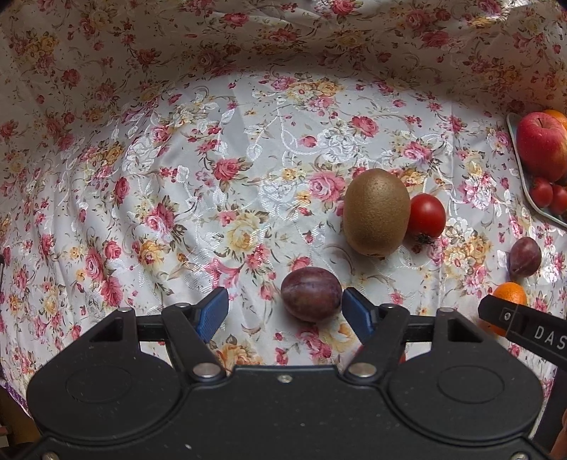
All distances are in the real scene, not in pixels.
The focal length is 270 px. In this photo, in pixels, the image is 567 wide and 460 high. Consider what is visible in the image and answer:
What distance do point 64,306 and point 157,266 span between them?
4.49 inches

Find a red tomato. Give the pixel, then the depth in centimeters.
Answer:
(427, 216), 16.7 centimeters

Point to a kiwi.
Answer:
(376, 211)

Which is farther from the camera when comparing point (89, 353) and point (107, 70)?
point (107, 70)

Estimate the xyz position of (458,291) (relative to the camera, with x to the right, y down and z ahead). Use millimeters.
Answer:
(136, 49, 173)

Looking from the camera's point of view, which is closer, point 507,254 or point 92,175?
point 507,254

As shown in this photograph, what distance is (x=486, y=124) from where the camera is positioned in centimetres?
22.5

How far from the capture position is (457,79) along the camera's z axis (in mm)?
225

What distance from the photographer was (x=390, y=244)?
158 millimetres

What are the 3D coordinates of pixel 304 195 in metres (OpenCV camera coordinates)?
(0.014, -0.027, 0.201)

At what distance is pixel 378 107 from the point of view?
9.05 inches

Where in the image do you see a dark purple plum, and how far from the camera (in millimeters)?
[311, 294], 150 millimeters

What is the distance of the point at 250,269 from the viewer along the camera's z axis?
183 millimetres

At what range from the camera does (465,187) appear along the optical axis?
0.20 metres

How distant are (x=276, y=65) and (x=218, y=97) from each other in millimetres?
77

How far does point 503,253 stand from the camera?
180 mm

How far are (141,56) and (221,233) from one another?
25.2 centimetres

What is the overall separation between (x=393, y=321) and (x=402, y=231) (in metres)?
0.09

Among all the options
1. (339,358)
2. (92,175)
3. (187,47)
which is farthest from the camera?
(187,47)

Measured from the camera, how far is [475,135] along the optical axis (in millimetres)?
219
